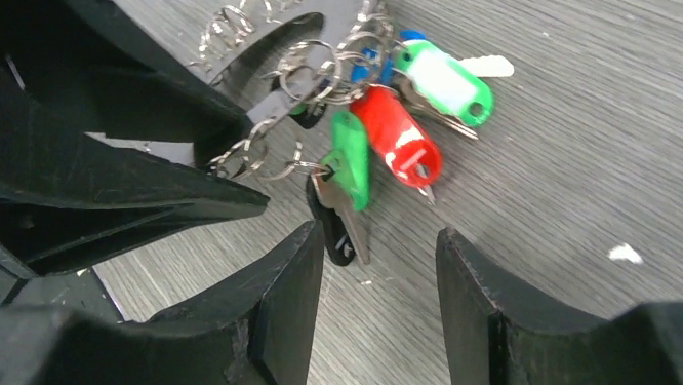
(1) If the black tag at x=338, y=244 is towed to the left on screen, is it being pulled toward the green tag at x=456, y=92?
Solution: No
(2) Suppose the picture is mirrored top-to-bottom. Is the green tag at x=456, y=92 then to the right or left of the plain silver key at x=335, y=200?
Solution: Right
